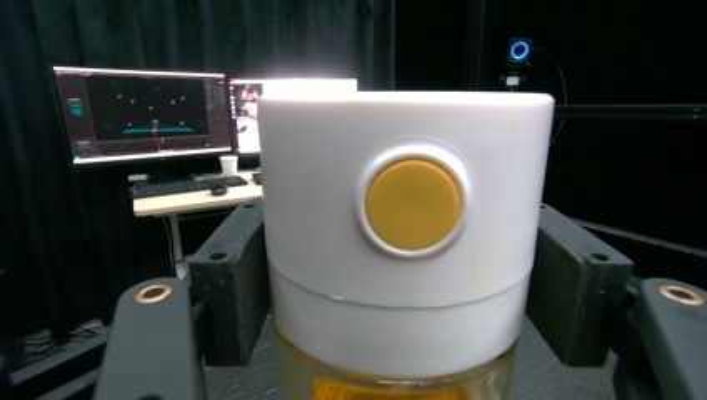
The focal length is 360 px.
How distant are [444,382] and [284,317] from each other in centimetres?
3.5

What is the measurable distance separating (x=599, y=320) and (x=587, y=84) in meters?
1.23

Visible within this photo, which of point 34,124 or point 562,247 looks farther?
point 34,124

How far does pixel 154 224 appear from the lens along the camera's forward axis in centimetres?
158.8

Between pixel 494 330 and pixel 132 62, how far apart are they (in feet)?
5.79

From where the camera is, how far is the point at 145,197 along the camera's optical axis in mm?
1248

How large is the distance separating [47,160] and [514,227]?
5.941 ft

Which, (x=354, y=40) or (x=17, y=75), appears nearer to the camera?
(x=17, y=75)

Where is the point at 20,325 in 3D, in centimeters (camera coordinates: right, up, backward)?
(-133.7, -50.4, -144.7)

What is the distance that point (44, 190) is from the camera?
140.8 cm

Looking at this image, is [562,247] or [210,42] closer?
[562,247]

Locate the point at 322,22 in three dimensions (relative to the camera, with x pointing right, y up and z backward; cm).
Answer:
(-15.5, 89.3, -180.8)

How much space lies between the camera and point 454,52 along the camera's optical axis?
137.8cm

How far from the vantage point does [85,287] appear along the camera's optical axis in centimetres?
154.3

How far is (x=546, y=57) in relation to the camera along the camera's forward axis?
1147mm

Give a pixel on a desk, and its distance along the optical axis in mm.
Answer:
(179, 200), 1223 mm

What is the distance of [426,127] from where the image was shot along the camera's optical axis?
57 mm

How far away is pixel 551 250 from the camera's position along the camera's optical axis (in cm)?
7.8
